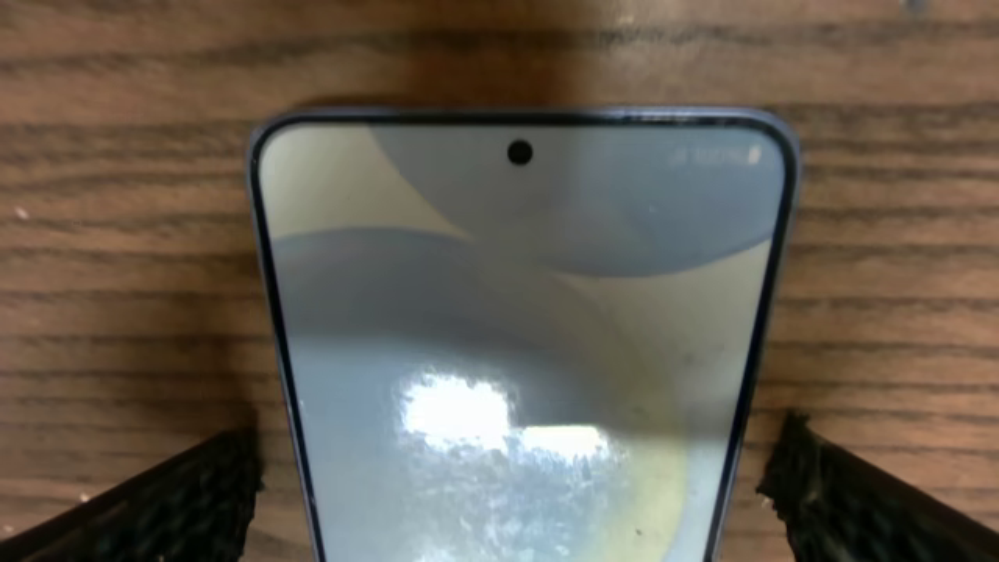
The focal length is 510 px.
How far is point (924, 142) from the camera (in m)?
0.075
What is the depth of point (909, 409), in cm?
9.2
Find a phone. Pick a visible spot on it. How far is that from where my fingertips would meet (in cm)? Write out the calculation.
Where the fingertips would meet: pixel (496, 461), depth ≈ 9.5 cm
Phone: pixel (523, 313), depth ≈ 8.5 cm
Ahead = object depth − fingertip depth = 8.5 − 9.5 = -1.0 cm
Right of the fingertips ≈ 0.5 cm
Down from the fingertips ≈ -2.8 cm
Total distance = √(ahead² + right² + down²) = √((-1.0)² + 0.5² + (-2.8)²) = 3.0 cm
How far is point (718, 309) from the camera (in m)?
0.085
